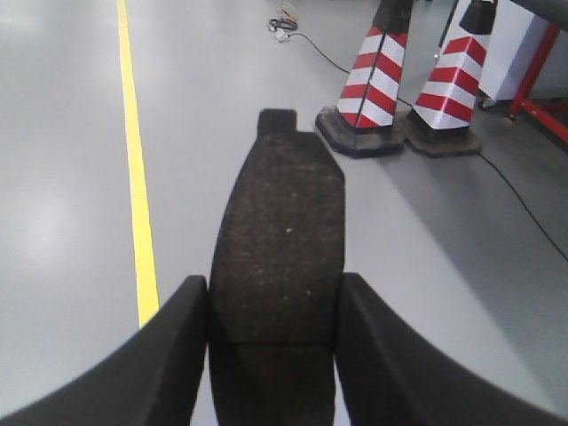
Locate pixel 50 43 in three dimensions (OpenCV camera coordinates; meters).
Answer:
(-1.225, -0.833, 2.427)

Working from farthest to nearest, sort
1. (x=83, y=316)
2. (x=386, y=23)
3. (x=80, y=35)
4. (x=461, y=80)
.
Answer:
(x=80, y=35), (x=461, y=80), (x=386, y=23), (x=83, y=316)

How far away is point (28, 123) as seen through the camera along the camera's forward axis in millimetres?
1843

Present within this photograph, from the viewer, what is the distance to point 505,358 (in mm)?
1277

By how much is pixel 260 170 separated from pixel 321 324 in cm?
4.2

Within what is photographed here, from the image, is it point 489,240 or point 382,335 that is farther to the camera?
point 489,240

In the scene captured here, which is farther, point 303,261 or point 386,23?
point 386,23

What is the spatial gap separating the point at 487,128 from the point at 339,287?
2474mm

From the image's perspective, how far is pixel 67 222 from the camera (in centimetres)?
145.4

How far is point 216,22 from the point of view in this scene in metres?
2.943

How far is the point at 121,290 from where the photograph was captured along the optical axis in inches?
50.27

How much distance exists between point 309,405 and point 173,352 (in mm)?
42

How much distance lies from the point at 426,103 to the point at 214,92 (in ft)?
3.398

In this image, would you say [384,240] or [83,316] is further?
[384,240]

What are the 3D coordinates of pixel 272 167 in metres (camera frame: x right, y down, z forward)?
(0.000, -0.007, 0.112)

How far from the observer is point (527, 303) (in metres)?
1.441

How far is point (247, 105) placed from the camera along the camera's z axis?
85.38 inches

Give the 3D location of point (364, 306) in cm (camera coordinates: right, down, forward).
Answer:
(2.1, 2.6, 10.0)

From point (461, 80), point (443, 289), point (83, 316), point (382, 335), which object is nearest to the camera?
point (382, 335)

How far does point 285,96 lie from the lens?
2.287 m

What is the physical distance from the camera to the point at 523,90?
226.8cm

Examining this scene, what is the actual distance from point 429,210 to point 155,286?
42.79 inches

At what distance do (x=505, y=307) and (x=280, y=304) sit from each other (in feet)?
5.057
